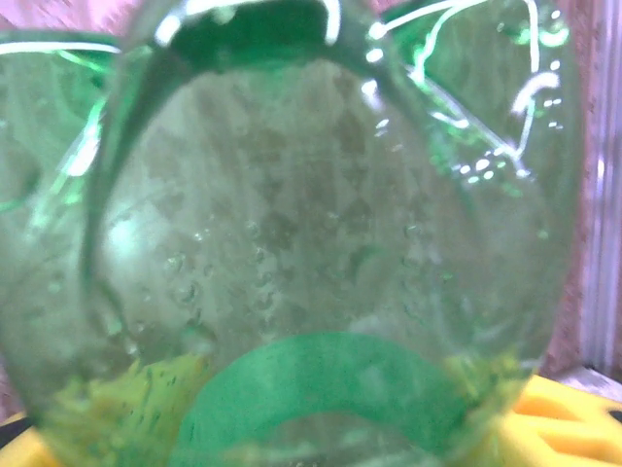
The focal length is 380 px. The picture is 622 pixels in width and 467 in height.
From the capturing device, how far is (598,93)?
2.425ft

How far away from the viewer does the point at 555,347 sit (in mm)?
841

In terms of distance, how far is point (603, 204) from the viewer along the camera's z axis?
0.784 meters

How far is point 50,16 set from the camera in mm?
430

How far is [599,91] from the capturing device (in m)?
0.737

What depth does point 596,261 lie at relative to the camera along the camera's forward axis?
816mm

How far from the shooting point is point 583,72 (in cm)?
71.4

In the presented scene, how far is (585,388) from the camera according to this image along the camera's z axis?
780mm

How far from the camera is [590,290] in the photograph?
32.93 inches
